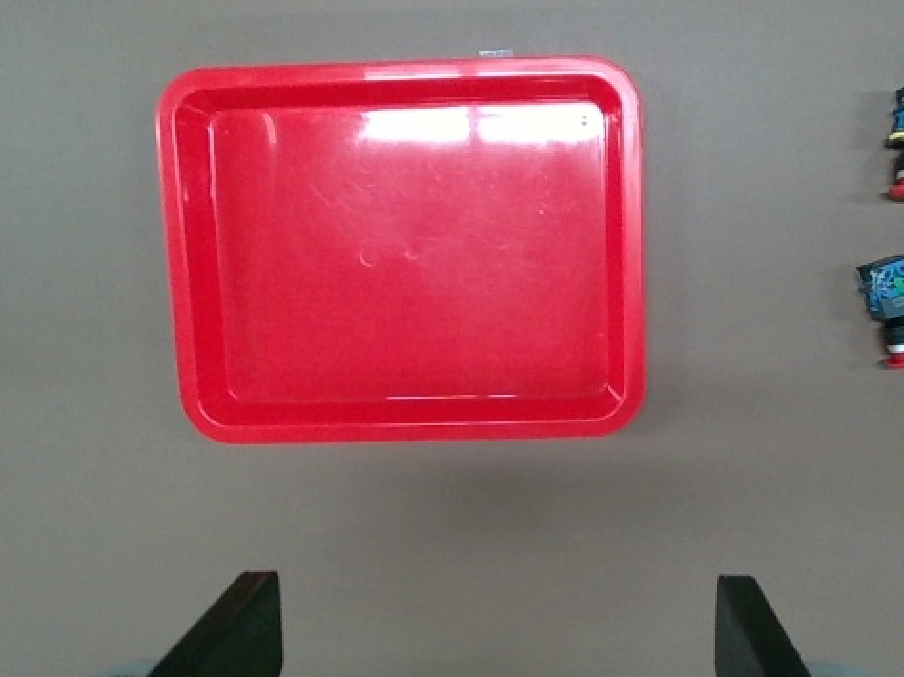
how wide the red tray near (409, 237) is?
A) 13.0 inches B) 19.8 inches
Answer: A
